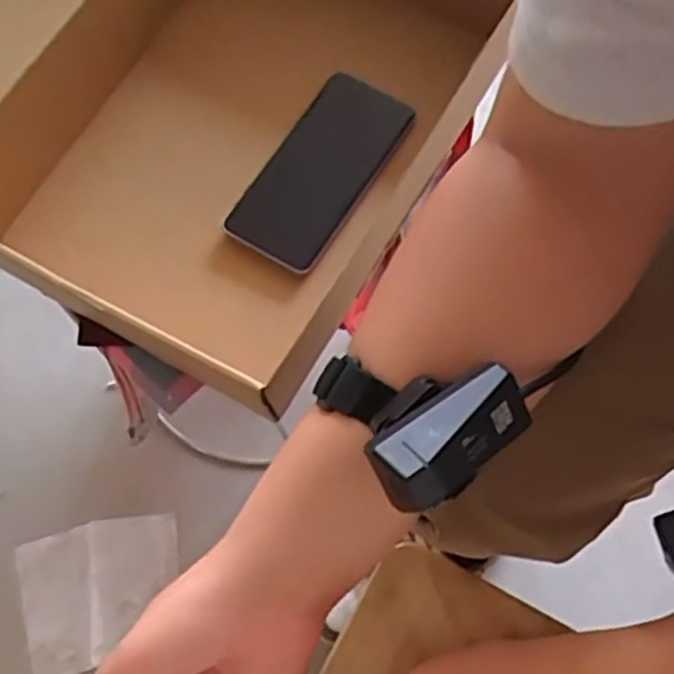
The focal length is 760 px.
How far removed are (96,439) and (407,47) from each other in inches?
22.64

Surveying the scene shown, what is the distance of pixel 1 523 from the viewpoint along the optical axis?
35.65 inches

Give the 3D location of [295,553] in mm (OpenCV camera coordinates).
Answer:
(-18, 98, 344)

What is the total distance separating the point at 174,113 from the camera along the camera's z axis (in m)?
0.616

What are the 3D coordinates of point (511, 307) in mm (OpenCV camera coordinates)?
(83, -14, 359)

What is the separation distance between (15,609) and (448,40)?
77.0cm

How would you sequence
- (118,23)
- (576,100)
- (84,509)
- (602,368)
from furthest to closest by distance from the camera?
1. (84,509)
2. (118,23)
3. (602,368)
4. (576,100)

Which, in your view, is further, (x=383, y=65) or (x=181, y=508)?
(x=181, y=508)

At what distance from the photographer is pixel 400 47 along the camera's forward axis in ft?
2.104

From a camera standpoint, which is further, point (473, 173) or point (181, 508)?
point (181, 508)

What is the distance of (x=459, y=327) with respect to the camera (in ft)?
1.188

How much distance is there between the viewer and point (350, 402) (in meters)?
0.347

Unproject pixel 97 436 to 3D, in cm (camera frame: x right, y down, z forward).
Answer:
(-28.5, 12.0, 92.3)

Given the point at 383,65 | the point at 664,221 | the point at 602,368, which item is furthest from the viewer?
the point at 383,65

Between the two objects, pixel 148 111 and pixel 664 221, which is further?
pixel 148 111

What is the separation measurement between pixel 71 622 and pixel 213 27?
0.665m

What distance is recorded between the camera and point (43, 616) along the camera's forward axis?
2.902 feet

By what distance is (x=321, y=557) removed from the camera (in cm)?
34.6

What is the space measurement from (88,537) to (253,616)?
2.038 feet

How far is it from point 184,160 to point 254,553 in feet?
1.247

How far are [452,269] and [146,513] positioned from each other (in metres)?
0.693

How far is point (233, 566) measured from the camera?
344mm

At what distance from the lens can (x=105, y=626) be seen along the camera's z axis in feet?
2.800
